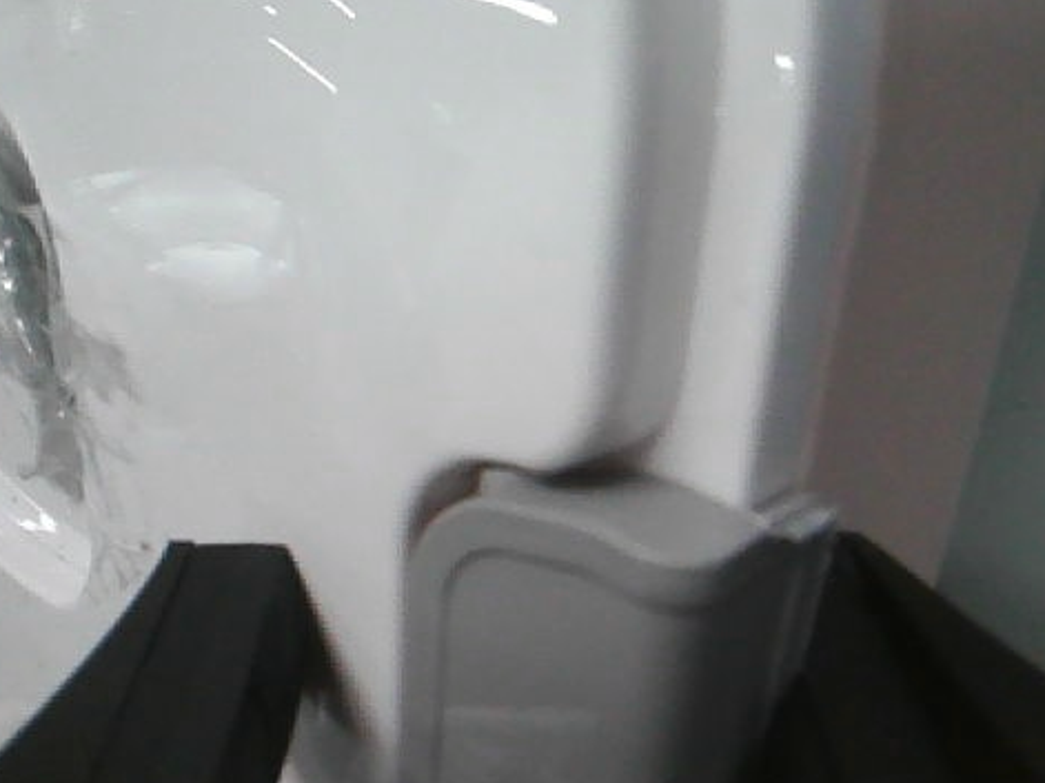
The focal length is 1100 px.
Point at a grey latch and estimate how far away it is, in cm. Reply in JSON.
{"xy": [611, 626], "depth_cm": 7.9}
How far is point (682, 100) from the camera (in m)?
0.069
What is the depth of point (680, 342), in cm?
8.0
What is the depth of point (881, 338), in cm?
8.9
